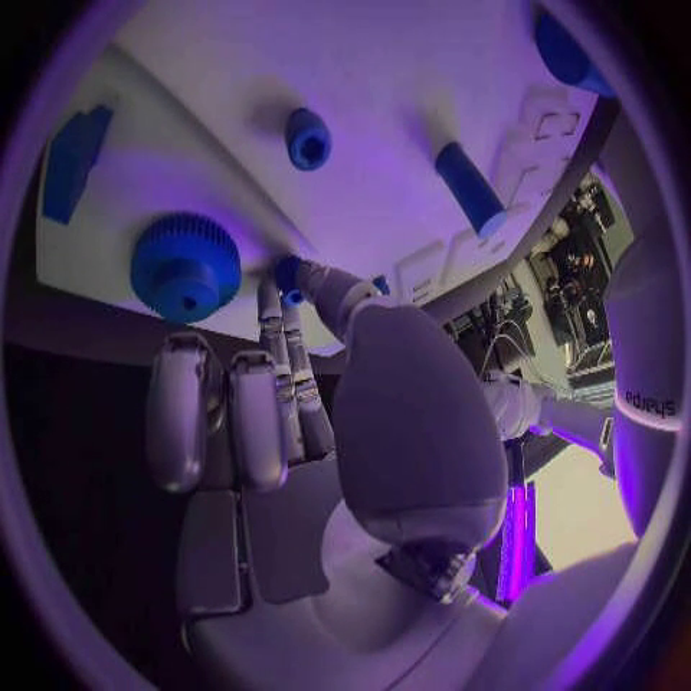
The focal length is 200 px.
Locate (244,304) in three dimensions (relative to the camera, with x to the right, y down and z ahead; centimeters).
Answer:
(-7.7, -2.6, 14.1)

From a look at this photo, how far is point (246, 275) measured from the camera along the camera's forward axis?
0.117 meters

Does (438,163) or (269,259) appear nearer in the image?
(438,163)

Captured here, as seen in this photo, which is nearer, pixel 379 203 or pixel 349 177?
pixel 349 177

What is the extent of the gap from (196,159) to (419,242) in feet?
0.546

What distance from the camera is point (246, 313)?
6.00 inches

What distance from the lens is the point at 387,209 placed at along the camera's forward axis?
0.328 ft

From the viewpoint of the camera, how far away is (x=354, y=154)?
0.212ft

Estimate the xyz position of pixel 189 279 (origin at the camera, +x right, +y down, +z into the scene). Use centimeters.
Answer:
(-6.9, -2.4, 7.1)

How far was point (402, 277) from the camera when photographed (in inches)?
7.33

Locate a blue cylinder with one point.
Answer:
(468, 189)

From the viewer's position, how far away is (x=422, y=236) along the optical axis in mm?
150

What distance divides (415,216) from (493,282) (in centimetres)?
45.1

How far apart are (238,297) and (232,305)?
1.0cm

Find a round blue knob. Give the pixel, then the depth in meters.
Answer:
[307,137], 0.041 meters

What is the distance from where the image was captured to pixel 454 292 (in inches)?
13.37

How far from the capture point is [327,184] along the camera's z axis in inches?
2.94

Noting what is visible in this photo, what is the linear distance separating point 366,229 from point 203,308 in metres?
0.106

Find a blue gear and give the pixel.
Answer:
[184, 265]
